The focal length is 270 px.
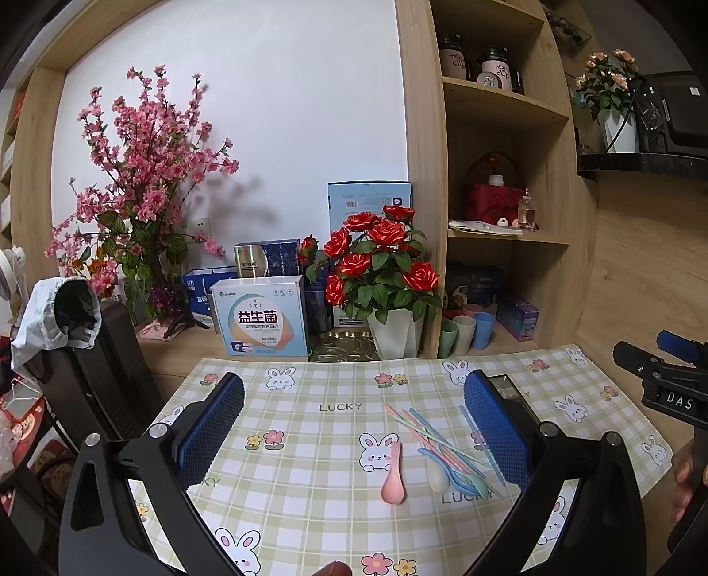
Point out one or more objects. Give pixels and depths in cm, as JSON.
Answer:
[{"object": "white wall", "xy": [275, 110], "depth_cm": 79.4}]

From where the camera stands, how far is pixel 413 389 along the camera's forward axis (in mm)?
601

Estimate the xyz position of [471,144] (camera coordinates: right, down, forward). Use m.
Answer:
(0.425, -0.536, 0.798)

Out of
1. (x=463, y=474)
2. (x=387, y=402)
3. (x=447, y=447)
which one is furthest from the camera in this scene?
(x=387, y=402)

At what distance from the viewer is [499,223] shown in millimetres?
739

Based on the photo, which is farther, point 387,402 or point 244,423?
point 387,402

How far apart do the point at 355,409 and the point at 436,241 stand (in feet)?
1.40

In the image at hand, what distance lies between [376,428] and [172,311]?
0.91 m

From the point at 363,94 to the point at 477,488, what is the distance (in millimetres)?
1125

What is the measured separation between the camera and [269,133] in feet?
2.71

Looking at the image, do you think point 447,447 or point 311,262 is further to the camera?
point 311,262

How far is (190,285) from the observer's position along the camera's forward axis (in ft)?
3.04

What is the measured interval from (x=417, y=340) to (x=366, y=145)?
0.66 metres

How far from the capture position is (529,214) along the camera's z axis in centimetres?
65.7

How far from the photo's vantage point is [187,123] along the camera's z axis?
0.78m

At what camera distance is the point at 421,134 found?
0.64 meters

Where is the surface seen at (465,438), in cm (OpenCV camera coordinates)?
(21.8, 27.7, 44.0)

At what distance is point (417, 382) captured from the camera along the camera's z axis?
0.63 m
